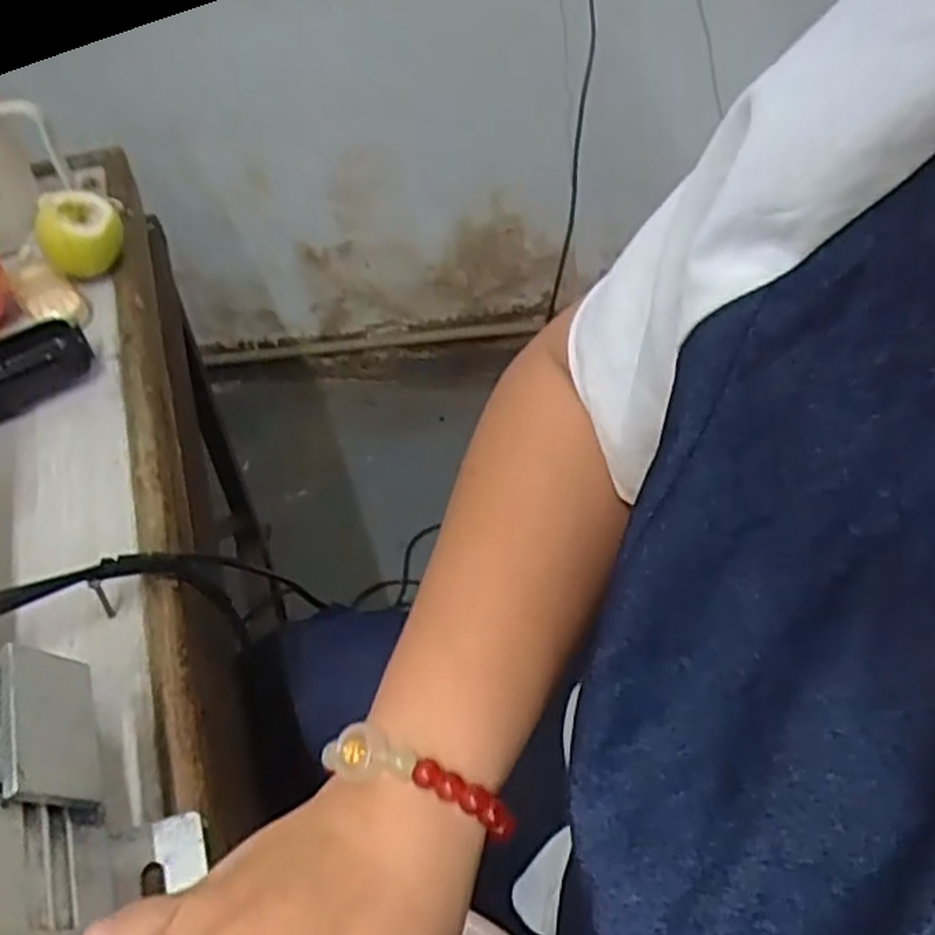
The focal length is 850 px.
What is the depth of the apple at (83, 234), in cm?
61.0
